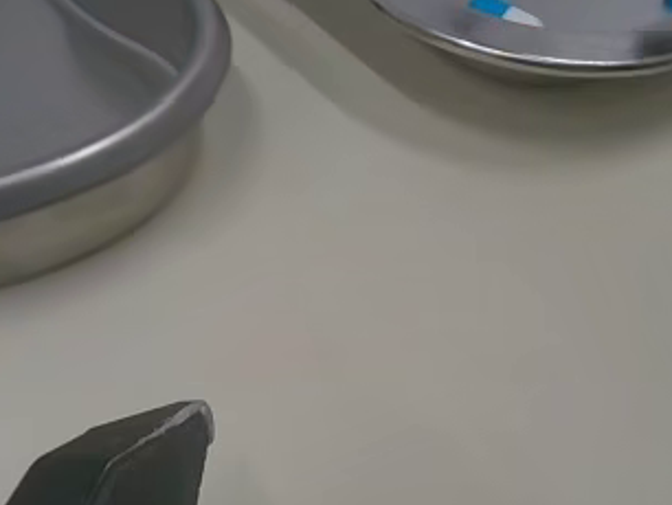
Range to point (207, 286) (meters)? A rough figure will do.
0.16m

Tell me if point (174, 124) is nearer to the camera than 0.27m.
yes

